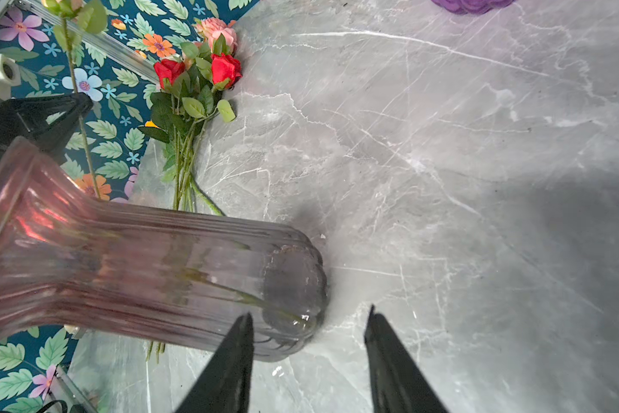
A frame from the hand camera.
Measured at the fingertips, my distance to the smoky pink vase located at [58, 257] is 0.117 m.
